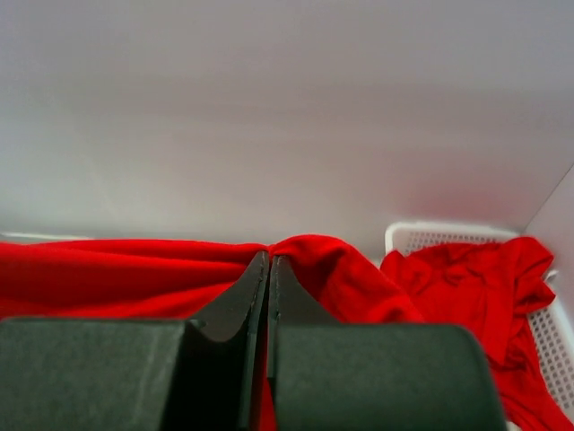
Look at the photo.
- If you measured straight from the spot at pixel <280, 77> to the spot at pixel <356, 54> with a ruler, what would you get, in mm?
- 107 mm
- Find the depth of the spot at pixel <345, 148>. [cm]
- 56.6 cm
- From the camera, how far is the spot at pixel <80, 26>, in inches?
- 18.2 in
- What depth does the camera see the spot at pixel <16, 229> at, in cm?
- 81.3 cm
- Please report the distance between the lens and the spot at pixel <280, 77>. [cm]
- 48.8 cm
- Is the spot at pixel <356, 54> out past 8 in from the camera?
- yes
